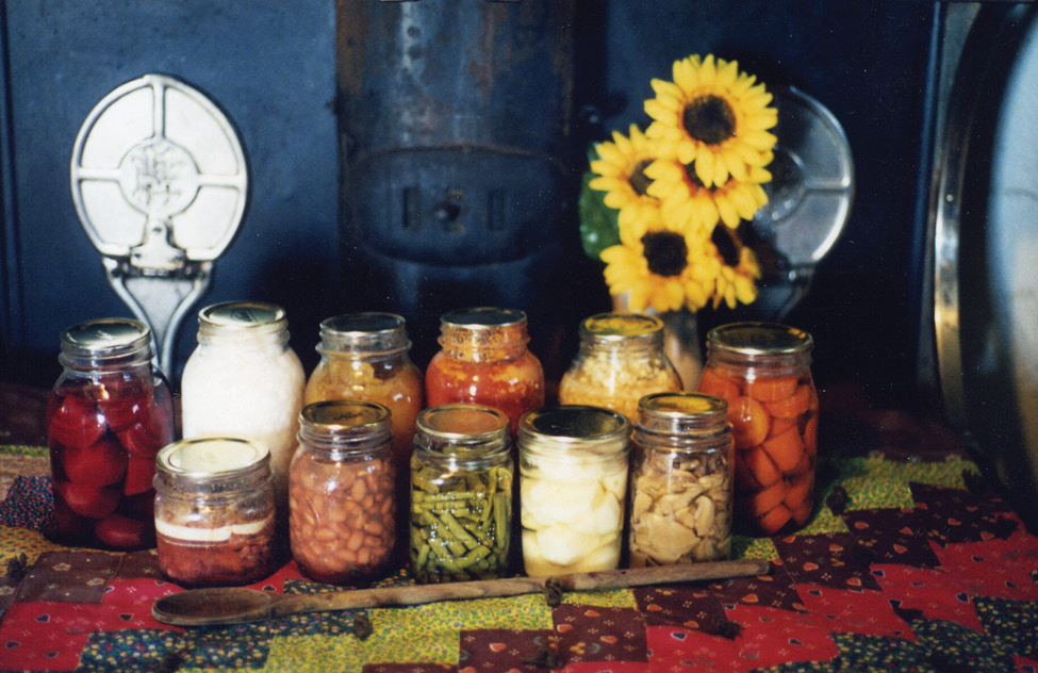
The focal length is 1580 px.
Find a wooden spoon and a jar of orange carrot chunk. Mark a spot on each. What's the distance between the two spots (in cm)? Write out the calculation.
Wooden spoon: pixel (419, 594), depth ≈ 112.1 cm
Jar of orange carrot chunk: pixel (767, 421), depth ≈ 121.3 cm
Difference across the image ≈ 28.6 cm
Depth difference = 121.3 - 112.1 = 9.2 cm
Total distance = √(difference across the image² + depth difference²) = √(28.6² + 9.2²) = 30.0 cm
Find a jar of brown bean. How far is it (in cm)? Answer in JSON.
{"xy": [342, 492], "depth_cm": 113.0}
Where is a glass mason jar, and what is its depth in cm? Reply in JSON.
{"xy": [108, 433], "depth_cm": 118.0}
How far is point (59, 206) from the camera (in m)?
1.423
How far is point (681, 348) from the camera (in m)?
1.348
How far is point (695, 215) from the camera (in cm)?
127.1
